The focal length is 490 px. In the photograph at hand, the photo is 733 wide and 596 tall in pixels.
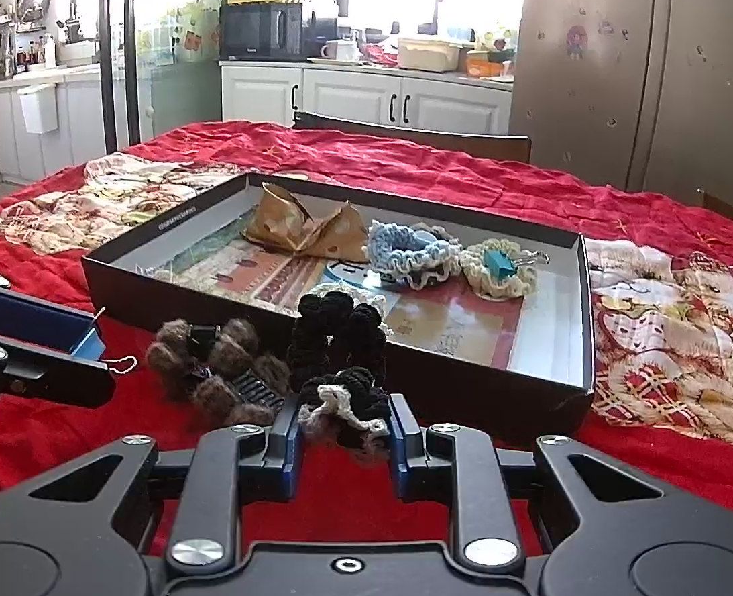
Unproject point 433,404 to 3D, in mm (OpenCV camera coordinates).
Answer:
(33, 52, 239)

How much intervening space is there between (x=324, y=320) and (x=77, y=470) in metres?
0.093

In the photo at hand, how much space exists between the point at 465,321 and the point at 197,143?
1.872 feet

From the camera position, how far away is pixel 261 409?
8.27 inches

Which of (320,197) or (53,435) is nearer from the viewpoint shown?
(53,435)

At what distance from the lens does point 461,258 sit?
14.37 inches

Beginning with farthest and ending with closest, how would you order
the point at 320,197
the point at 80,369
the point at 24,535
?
the point at 320,197
the point at 80,369
the point at 24,535

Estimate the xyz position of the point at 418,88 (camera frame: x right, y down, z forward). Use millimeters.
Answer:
(207, -805, 1809)

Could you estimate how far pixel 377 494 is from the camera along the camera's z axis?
0.676ft

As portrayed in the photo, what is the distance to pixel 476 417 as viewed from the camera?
23.5 cm

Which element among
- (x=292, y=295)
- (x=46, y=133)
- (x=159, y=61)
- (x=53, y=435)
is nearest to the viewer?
(x=53, y=435)

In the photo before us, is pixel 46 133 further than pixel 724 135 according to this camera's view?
Yes

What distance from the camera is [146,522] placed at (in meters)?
0.074

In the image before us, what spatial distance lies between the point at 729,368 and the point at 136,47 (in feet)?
7.172

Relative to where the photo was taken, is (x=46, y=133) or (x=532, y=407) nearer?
(x=532, y=407)

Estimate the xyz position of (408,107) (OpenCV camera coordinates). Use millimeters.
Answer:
(170, -745, 1855)

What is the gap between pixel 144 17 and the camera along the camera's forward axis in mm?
1765

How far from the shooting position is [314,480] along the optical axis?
210 mm

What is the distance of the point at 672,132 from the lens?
119.8 cm

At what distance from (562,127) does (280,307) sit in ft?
4.263

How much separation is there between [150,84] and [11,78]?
167.8 centimetres

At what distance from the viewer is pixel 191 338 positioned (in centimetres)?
24.0

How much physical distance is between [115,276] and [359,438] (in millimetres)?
238
